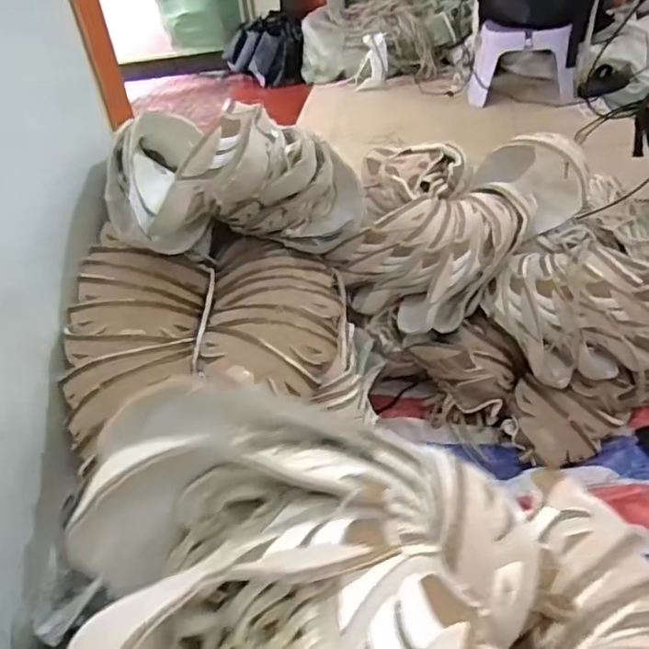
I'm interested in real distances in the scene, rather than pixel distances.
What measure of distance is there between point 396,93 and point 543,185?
3.920ft

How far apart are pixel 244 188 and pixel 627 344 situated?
563 millimetres

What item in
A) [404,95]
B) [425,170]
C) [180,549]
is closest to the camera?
[180,549]

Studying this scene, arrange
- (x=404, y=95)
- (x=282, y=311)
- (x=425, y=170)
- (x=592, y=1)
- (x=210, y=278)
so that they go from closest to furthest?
(x=282, y=311) → (x=210, y=278) → (x=425, y=170) → (x=592, y=1) → (x=404, y=95)

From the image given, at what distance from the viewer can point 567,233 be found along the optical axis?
1.002m

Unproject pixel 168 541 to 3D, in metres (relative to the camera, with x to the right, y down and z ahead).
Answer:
(-0.103, 0.144, 0.405)

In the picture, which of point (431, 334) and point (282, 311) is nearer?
point (282, 311)

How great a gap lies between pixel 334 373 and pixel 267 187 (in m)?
0.276

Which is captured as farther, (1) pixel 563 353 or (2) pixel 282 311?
(1) pixel 563 353

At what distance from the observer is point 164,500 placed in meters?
0.395

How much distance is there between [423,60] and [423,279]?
1.494 metres

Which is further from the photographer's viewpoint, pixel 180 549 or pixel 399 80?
pixel 399 80

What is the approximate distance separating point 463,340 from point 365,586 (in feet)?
2.186

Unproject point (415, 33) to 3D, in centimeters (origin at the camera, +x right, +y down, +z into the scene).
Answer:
(31.4, -99.7, 209.7)

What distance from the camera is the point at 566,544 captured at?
474 millimetres

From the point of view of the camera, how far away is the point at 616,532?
1.614 ft

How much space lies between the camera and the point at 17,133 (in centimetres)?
72.2

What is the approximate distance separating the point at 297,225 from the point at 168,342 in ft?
0.836

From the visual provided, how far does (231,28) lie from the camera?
2.342m

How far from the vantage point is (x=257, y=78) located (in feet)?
7.262

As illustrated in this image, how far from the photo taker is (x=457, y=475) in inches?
18.90

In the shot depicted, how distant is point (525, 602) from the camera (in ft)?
1.471

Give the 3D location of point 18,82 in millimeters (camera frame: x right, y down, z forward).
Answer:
(-358, -284, 716)
